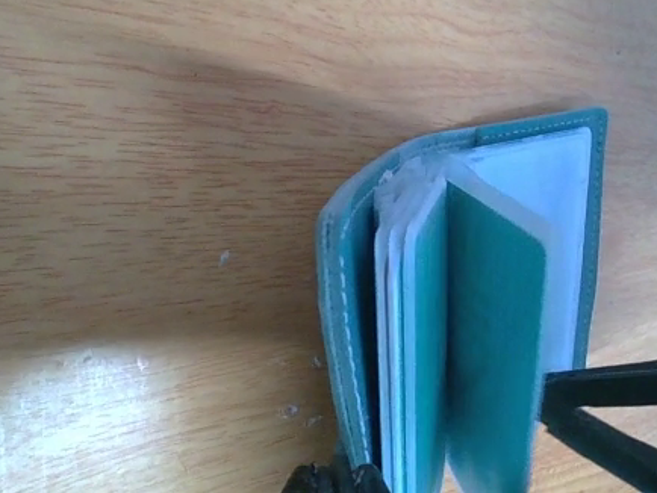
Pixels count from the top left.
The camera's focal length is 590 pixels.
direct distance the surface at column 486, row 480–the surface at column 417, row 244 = 0.07 m
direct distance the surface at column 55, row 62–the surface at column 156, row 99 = 0.02 m
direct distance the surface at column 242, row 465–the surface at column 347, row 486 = 0.07 m
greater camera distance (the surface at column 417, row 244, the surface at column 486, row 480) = the surface at column 486, row 480
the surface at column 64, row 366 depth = 0.11 m
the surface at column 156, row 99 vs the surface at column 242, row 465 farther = the surface at column 242, row 465
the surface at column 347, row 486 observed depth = 0.08 m
